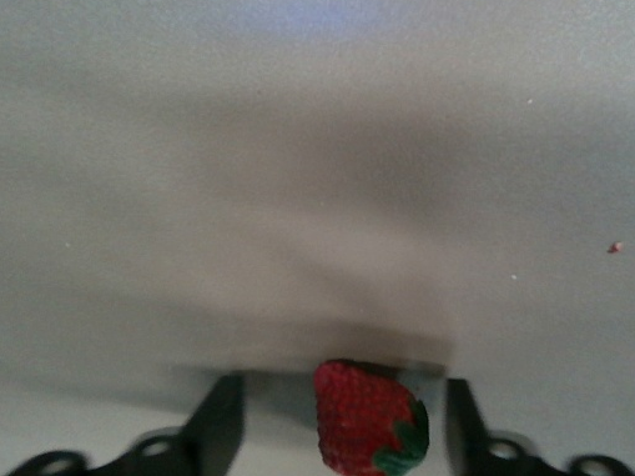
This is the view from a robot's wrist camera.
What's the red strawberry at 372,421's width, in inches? 1.4 inches wide.
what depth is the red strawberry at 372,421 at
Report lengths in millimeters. It's 132 millimeters away.
